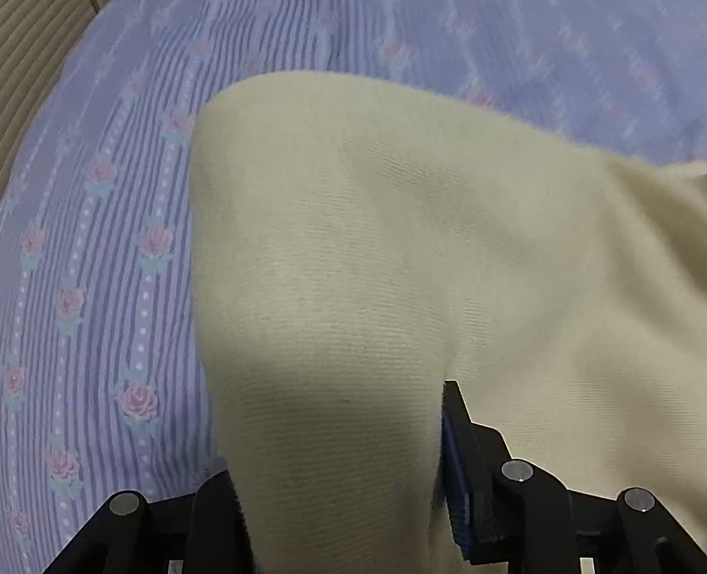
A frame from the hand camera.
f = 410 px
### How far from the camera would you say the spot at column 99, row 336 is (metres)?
Approx. 0.193m

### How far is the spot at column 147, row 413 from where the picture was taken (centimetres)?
Approx. 17.8cm

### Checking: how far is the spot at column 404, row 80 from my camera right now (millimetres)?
Approx. 240mm

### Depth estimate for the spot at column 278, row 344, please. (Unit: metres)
Approx. 0.077m

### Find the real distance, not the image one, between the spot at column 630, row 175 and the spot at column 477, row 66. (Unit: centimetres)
Approx. 13.0cm

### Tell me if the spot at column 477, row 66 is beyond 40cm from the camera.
No

